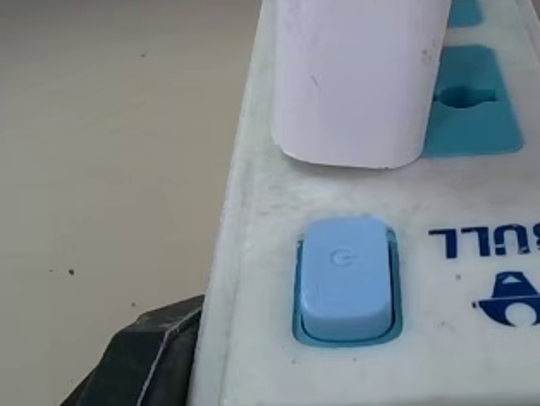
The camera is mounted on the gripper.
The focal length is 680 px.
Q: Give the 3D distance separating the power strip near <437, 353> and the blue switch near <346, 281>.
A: 1.3 centimeters.
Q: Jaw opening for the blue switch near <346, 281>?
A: 1.0 centimeters.
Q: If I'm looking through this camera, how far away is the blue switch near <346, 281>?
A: 7.9 centimeters.
